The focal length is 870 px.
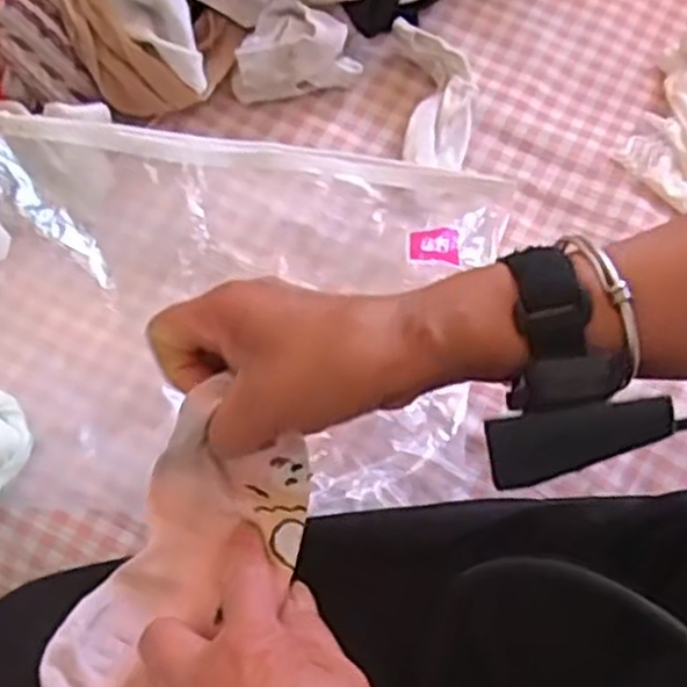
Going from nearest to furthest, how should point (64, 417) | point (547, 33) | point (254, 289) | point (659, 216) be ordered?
point (254, 289)
point (64, 417)
point (659, 216)
point (547, 33)

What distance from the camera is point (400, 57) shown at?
0.635m

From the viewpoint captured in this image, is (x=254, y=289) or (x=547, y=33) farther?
(x=547, y=33)

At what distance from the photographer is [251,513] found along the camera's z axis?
382 mm

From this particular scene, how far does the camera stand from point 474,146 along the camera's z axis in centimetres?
61.4

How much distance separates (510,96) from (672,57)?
0.381 feet

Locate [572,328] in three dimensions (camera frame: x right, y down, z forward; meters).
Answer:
(0.088, -0.005, 0.335)

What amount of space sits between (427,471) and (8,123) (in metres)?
0.312

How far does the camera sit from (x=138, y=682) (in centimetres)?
34.9

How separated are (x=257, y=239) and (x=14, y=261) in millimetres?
152

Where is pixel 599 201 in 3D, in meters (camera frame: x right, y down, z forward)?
(0.170, -0.092, 0.594)

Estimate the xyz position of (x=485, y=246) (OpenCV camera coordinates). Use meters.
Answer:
(0.085, -0.056, 0.528)

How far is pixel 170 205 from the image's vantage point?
1.874 ft

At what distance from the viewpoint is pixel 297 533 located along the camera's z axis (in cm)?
38.2

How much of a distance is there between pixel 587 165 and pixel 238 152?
0.239 metres

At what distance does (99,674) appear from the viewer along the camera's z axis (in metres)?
0.342

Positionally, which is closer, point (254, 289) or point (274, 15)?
point (254, 289)

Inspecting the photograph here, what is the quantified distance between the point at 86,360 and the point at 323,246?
163mm

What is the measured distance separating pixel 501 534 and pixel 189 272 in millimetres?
267

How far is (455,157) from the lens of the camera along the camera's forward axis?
0.592m

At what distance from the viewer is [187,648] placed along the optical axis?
1.067ft

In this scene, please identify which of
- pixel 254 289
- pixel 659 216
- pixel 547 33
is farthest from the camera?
pixel 547 33
